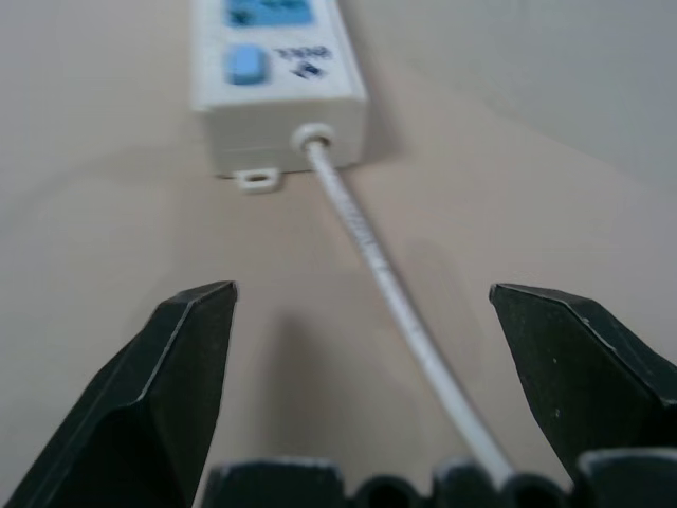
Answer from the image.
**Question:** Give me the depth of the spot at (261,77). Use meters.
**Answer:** The depth is 0.138 m.

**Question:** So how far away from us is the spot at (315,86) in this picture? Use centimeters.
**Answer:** That's 14.0 cm.

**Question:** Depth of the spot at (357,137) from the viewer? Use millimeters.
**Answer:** About 153 mm from the camera.

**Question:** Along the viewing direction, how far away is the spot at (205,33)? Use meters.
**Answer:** I'd say 0.151 m.

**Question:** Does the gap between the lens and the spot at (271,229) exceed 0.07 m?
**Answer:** Yes

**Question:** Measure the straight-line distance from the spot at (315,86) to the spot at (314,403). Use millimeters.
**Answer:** The distance is about 102 mm.

